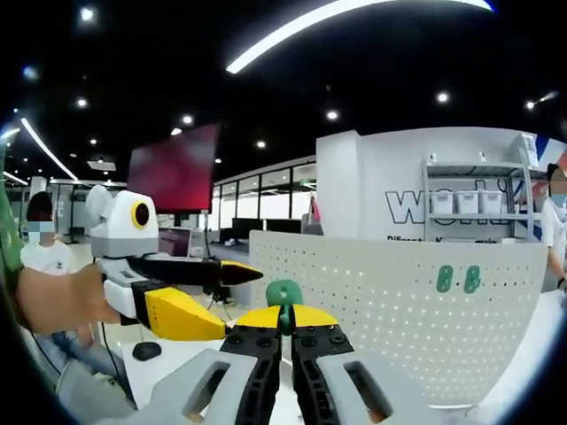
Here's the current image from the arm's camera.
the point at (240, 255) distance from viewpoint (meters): 2.3
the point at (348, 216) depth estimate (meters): 2.5
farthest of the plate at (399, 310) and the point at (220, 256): point at (220, 256)
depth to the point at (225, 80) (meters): 2.0
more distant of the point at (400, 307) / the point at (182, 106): point at (182, 106)
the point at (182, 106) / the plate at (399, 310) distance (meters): 3.7
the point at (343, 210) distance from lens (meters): 2.6
